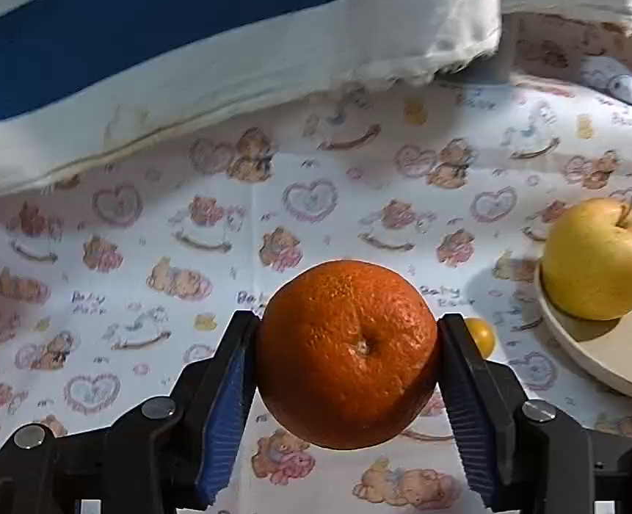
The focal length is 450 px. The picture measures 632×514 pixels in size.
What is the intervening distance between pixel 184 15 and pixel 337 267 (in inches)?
6.32

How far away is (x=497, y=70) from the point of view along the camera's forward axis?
28.6 centimetres

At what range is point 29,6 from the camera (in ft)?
0.597

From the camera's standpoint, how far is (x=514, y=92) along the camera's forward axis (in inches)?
10.89

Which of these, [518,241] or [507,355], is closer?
[507,355]

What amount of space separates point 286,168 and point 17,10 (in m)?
0.196

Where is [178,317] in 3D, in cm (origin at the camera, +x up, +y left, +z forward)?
(-4.3, 9.4, 29.7)

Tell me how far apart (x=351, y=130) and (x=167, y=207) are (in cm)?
13.2

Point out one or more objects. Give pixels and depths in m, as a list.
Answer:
- orange (348,352): 0.101 m
- bear-print cloth (139,244): 0.303 m

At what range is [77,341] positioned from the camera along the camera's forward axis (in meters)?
0.270

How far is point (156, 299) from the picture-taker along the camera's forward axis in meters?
0.312

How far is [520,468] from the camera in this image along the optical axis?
0.220 feet

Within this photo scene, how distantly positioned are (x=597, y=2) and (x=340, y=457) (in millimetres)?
286

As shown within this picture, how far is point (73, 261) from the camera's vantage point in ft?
0.977

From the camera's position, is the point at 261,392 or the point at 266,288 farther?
the point at 266,288

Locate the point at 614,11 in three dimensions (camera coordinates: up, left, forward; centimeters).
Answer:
(13.5, -17.0, 18.6)

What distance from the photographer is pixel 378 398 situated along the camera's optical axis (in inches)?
3.88

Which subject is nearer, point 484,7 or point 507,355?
point 484,7
